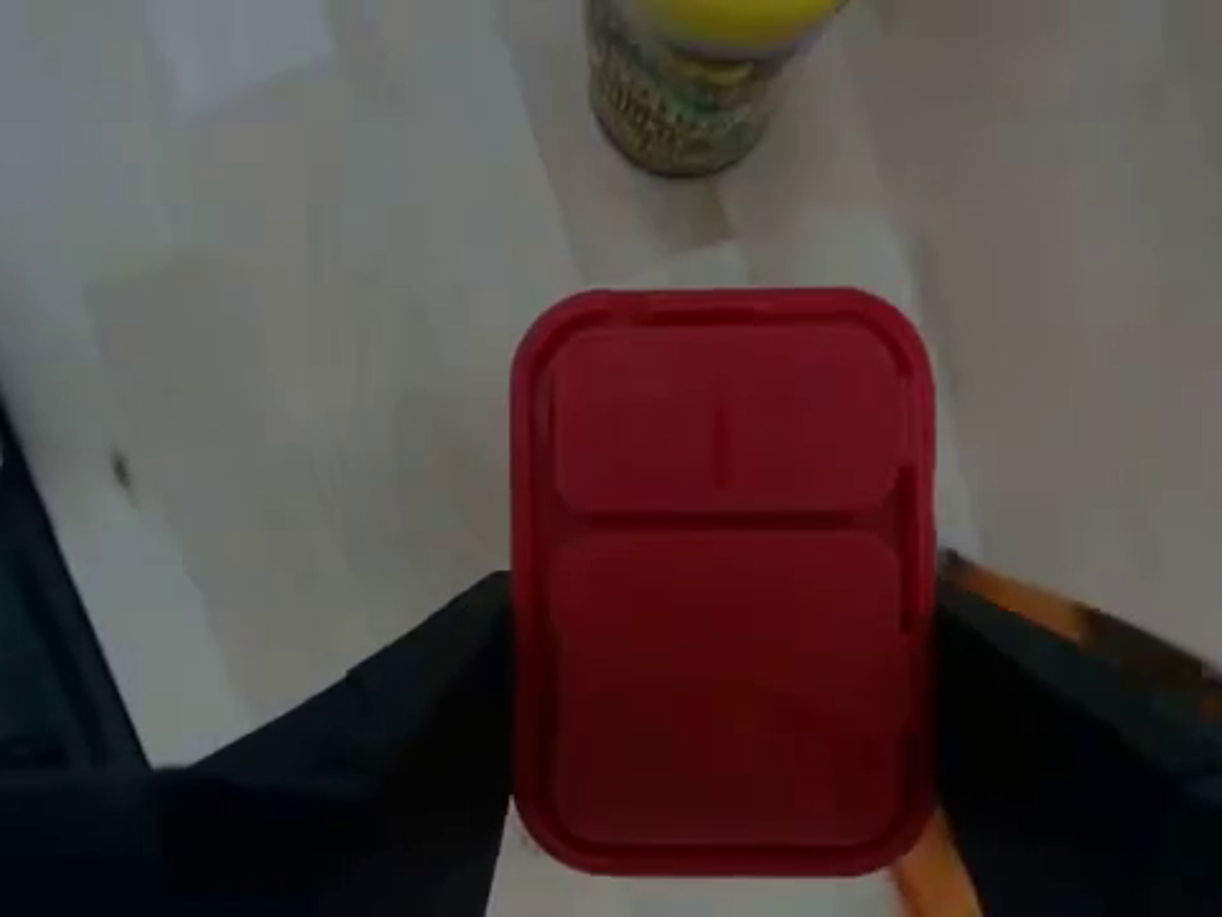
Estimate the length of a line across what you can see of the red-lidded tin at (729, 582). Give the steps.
Physical span ~ 4.5 cm
Opposite edges: (512, 582), (933, 582)
Apparent span = 933 - 512 = 421 px
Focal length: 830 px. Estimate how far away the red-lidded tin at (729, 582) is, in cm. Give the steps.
Depth = focal length * physical span / apparent span = 830 * 4.5 / 421 = 8.9 cm
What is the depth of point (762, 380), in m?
0.085
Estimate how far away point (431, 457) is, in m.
0.230
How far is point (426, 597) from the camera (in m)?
0.235
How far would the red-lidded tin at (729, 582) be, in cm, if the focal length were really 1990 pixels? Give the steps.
Depth = focal length * physical span / apparent span = 1990 * 4.5 / 421 = 21.3 cm
